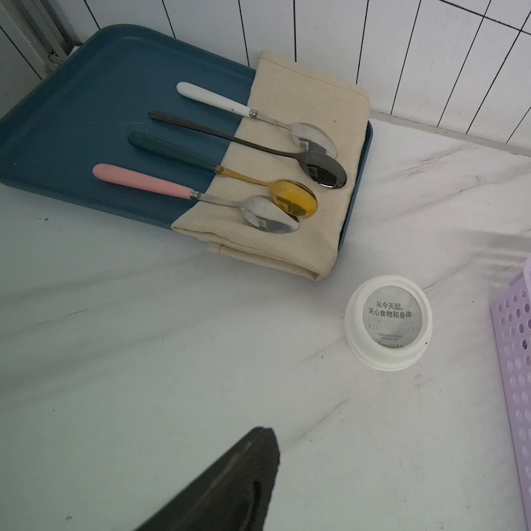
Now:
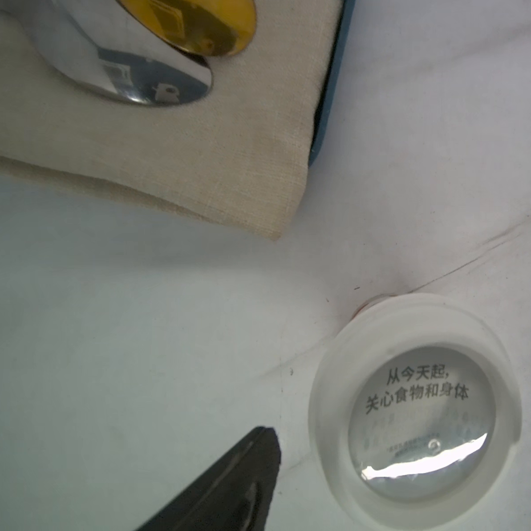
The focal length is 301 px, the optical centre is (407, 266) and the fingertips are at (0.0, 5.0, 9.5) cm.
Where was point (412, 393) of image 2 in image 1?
[387, 314]
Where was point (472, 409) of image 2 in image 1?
[413, 319]
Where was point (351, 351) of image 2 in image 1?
[360, 290]
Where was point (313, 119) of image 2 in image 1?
[339, 235]
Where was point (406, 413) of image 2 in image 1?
[385, 321]
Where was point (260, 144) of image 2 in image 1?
[319, 242]
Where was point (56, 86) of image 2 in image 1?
[246, 227]
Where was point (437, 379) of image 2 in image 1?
[397, 310]
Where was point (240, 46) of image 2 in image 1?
[310, 213]
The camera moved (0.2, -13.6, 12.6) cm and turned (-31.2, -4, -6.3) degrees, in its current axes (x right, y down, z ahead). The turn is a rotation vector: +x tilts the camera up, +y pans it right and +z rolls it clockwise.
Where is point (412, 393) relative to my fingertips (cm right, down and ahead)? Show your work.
In image 1: (387, 314)
Lens distortion: small
Without the rotation = (387, 314) rotated by (31.2, 4, 6.3) degrees = (412, 142)
Shift in y = 142 - 393 = -251 px
Pixels from centre = 142 - 266 = -124 px
Depth = (focal length * move down - pixels from centre * move ahead) / shift = (301 * (-13.6) - (-124) * 12.6) / (-251) = (-4093.6 - (-1562.4)) / (-251) = -2531.2 / (-251) = 10.1 cm
Right of the camera: about 0.2 cm
Down from the camera: about 4.0 cm
Offset = (right, down, depth) - fingertips = (0.2, 4.0, 10.1) - (0.0, 5.0, 9.5) = (0.2, -1.0, 0.6) cm
If I closed now, would that point be between the fingertips? maybe
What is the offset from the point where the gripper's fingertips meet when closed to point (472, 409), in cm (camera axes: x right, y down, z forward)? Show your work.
In image 1: (413, 319)
Lens distortion: small
Without the rotation = (413, 319) rotated by (31.2, 4, 6.3) degrees = (439, 151)
Shift in y = 151 - 409 = -258 px
Pixels from centre = 151 - 266 = -115 px
Depth = (focal length * move down - pixels from centre * move ahead) / shift = (301 * (-13.6) - (-115) * 12.6) / (-258) = (-4093.6 - (-1449)) / (-258) = -2644.6 / (-258) = 10.3 cm
Right of the camera: about 2.2 cm
Down from the camera: about 4.5 cm
Offset = (right, down, depth) - fingertips = (2.2, 4.5, 10.3) - (0.0, 5.0, 9.5) = (2.2, -0.5, 0.8) cm
If I closed now, would that point be between the fingertips? maybe
